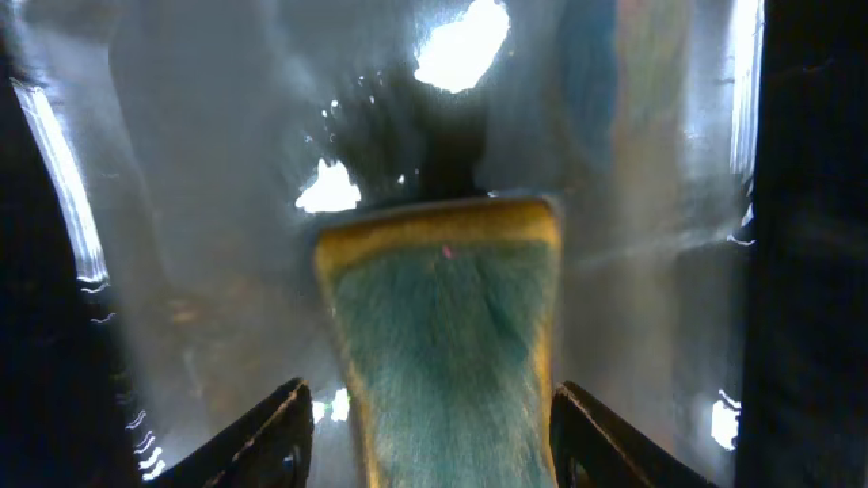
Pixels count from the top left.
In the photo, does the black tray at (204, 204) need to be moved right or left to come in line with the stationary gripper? right
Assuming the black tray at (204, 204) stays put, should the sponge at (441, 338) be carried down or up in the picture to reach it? up
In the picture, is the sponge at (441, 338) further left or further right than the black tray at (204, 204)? right
